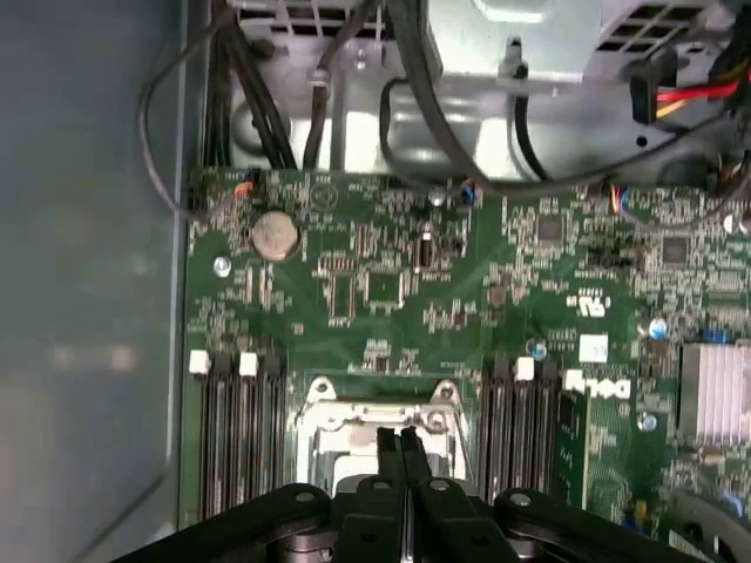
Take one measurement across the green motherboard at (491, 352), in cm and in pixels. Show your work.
Physical span ≈ 22.9 cm
Endpoints: (186, 346), (684, 357)
Span in pixels = √((684 − 186)² + (357 − 346)²) = 498 px
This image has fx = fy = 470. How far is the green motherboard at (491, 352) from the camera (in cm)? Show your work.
Distance = focal length × physical span ÷ span in pixels = 470 × 22.9 ÷ 498 = 21.6 cm
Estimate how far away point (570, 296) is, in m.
0.21
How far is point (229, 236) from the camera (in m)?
0.21
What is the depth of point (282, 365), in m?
0.20
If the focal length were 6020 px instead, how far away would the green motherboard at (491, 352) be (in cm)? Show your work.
Distance = focal length × physical span ÷ span in pixels = 6020 × 22.9 ÷ 498 = 276.8 cm
